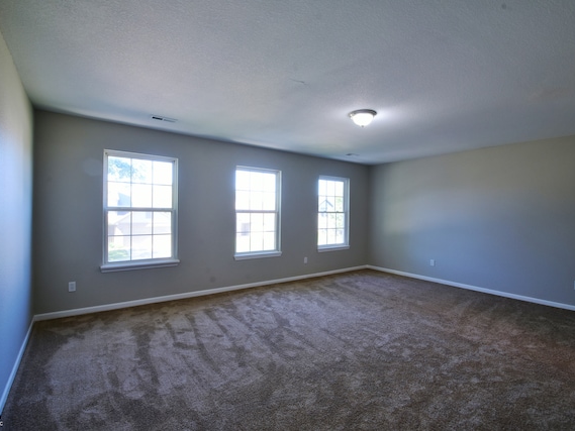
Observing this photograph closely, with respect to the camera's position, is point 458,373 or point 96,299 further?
point 96,299

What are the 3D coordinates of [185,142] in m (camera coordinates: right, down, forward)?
(-1.54, -1.10, 4.37)

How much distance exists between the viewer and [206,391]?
2158 millimetres

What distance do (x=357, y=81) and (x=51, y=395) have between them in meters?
3.39

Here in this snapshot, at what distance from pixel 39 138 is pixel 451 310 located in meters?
5.65

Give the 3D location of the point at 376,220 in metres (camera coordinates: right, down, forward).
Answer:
(2.09, 0.12, 6.63)

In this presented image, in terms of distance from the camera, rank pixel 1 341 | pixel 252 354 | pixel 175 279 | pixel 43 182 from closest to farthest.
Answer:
pixel 1 341 → pixel 252 354 → pixel 43 182 → pixel 175 279

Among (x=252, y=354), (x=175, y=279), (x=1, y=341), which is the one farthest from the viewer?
(x=175, y=279)

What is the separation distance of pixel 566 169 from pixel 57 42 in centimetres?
600

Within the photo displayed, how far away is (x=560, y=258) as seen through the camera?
13.3 ft

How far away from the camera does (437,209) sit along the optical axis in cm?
549

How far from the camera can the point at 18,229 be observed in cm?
265

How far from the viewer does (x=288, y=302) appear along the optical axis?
4246 mm

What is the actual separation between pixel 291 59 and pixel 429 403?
2.69 metres

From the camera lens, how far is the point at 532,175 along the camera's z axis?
4332mm

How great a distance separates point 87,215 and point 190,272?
1.55 meters

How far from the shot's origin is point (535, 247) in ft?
14.0

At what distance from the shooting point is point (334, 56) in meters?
2.07

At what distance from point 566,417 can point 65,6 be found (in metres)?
4.04

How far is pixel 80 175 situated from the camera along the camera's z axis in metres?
3.65

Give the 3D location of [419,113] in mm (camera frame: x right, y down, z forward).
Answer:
(1498, -1149, 3184)

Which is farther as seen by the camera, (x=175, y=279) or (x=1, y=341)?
(x=175, y=279)

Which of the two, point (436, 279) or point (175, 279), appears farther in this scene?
point (436, 279)
